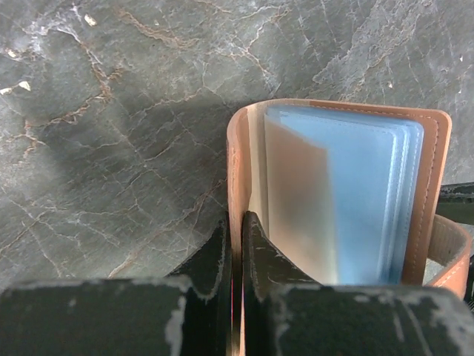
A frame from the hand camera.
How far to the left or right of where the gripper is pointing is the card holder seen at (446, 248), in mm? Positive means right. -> +80
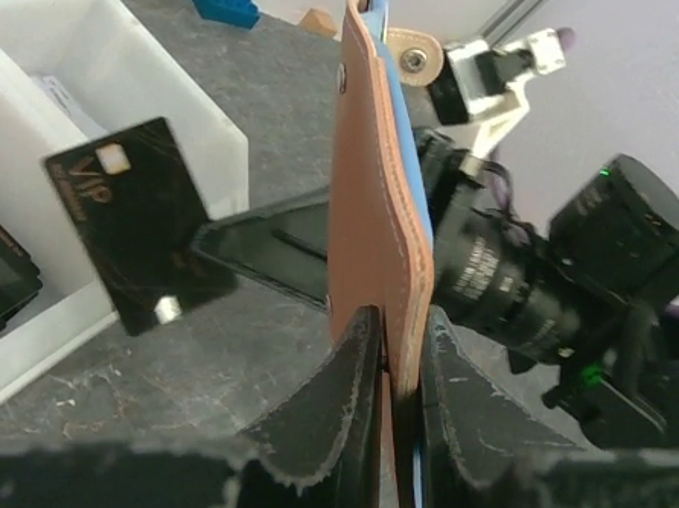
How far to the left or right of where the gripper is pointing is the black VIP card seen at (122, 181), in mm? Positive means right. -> -120
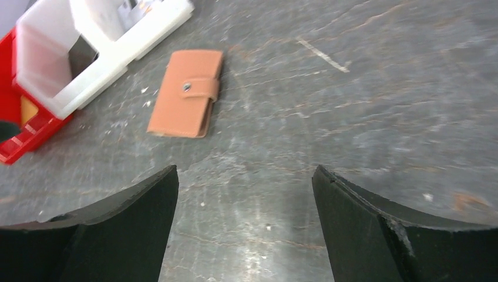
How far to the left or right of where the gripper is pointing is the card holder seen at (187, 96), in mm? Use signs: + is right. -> -63
